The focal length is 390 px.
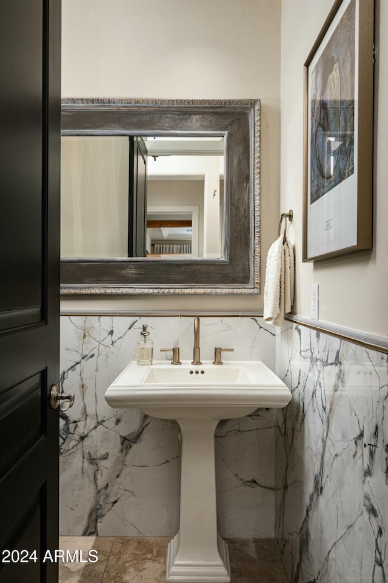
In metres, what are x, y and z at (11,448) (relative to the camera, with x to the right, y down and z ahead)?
(-0.33, 0.28, 0.71)

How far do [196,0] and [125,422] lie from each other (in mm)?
2016

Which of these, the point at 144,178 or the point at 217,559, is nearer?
the point at 217,559

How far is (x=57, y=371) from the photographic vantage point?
0.98 meters

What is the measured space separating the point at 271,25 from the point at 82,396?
196cm

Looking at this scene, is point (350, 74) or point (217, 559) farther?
point (217, 559)

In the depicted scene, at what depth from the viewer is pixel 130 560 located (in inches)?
65.8

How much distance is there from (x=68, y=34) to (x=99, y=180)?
2.32 ft

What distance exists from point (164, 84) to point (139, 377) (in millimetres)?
1348

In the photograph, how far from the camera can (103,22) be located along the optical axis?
6.10ft

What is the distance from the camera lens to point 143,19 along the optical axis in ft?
6.08

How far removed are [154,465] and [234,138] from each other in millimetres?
1580

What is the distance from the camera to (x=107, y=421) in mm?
1857

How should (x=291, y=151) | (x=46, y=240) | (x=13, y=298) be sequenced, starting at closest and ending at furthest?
1. (x=13, y=298)
2. (x=46, y=240)
3. (x=291, y=151)

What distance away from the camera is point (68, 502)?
1846 millimetres

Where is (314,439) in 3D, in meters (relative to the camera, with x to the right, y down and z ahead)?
(0.40, 0.49, 1.31)

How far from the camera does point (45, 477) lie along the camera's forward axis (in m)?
0.89

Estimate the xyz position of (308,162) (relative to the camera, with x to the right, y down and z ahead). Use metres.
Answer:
(0.40, -0.45, 1.38)

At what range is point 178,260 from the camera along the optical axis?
1847 mm

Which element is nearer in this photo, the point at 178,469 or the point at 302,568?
the point at 302,568

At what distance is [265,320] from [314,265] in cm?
40

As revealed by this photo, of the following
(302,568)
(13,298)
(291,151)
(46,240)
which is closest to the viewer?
(13,298)

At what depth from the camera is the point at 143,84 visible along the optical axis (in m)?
1.85
